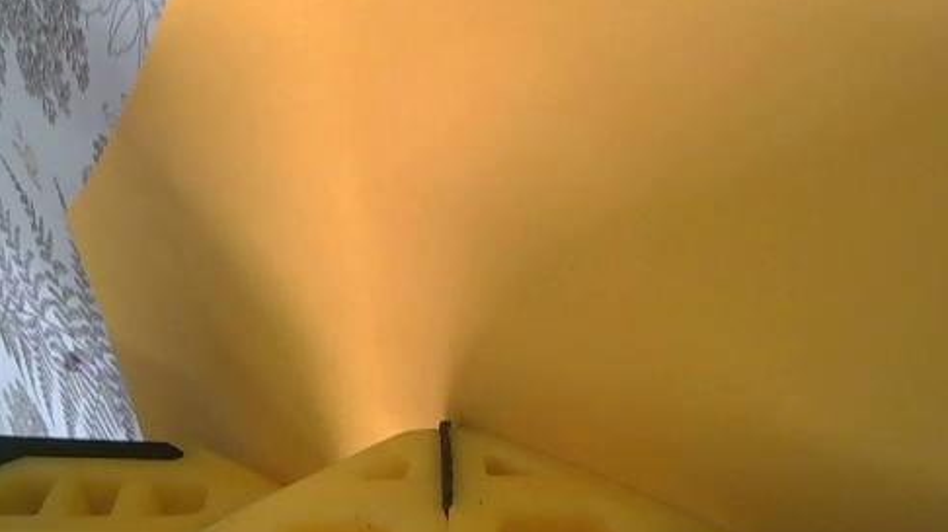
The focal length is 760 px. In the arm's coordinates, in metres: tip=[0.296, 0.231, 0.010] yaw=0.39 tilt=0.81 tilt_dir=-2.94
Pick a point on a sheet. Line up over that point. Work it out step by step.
Sheet: pixel (629, 100)
Spot straight below the gripper: (457, 460)
Gap right in the picture ≈ 0.023 m
Gap up in the picture ≈ 0.049 m
Picture right, in the arm's axes = (cos(yaw), sin(yaw)) = (cos(0.39), sin(0.39)) = (0.925, 0.380)
Picture up, in the arm's axes = (-sin(yaw), cos(yaw)) = (-0.380, 0.925)
Move = gap right * picture right + gap up * picture up = 0.023 * (0.925, 0.380) + 0.049 * (-0.380, 0.925) = (0.003, 0.054) m
Goal = tip + move = (0.296, 0.231) + (0.003, 0.054) = (0.299, 0.285) m
Length of the move = sqrt(0.003^2 + 0.054^2) = 0.054 m
Lined up before the move (within 0.02 m)? 0.054 >= 0.02, so no
